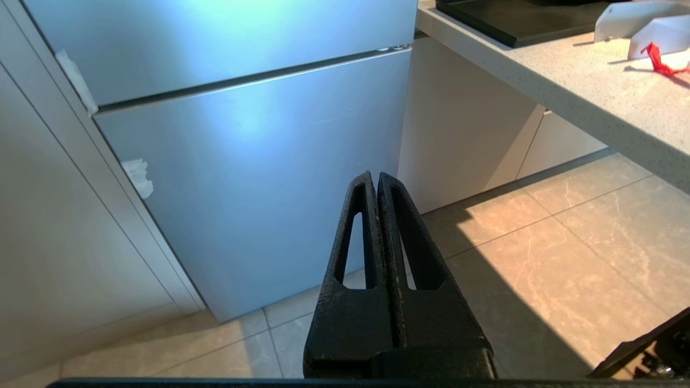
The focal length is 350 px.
Question: How far off is pixel <380, 137> from whoever took this picture? Report lengths in cm. Digits only.
Answer: 87

Question: Depth to pixel <285, 112>, please. Report lengths in cm. Digits only.
Answer: 72

Question: Give me the depth of pixel <90, 201>. Report lengths in cm. Digits only.
Answer: 76

Question: Give the depth of pixel <21, 285> relative to the camera. Report lengths in cm. Digits only.
Answer: 83

Question: Who is nearer to the camera, pixel <274, 307> or pixel <648, 234>?
Answer: pixel <274, 307>

Question: In this picture, how far from the camera is pixel <623, 80>? Report lengths in cm. Digits only.
Answer: 52

Question: Between pixel <623, 80> and pixel <274, 307>, what's the distance? Report lengths in cm. Digits only.
Answer: 107

